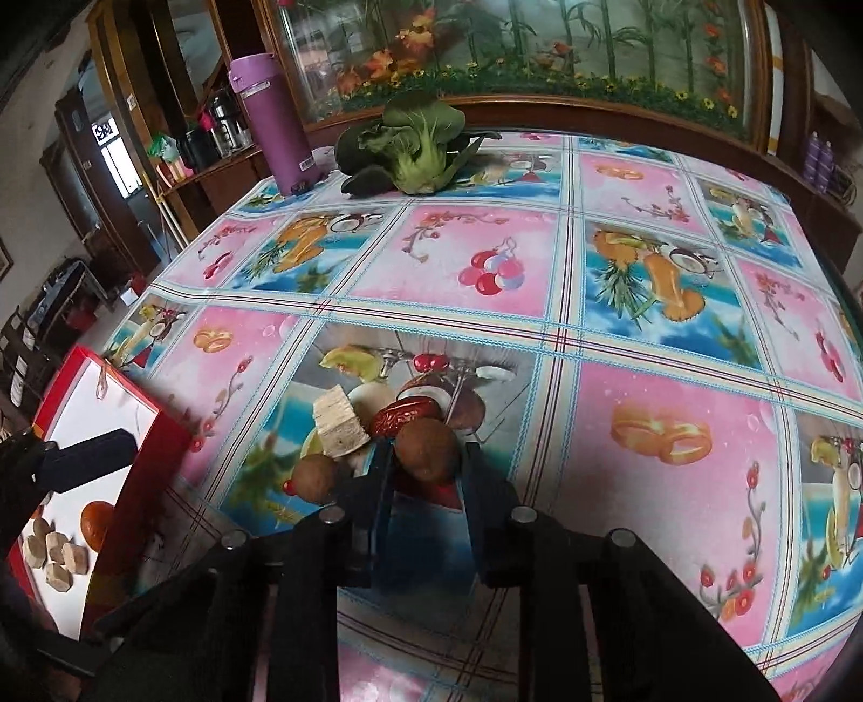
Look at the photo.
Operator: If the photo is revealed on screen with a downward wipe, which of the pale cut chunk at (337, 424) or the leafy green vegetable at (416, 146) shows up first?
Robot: The leafy green vegetable
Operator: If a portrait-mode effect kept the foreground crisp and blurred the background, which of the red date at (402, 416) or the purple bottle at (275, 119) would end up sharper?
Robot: The red date
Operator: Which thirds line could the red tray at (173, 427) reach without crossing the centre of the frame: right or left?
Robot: Left
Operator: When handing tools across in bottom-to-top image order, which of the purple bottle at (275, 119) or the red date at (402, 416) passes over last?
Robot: The purple bottle
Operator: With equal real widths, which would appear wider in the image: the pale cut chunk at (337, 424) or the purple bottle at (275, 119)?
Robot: The pale cut chunk
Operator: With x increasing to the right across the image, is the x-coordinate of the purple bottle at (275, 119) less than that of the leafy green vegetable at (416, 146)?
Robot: Yes
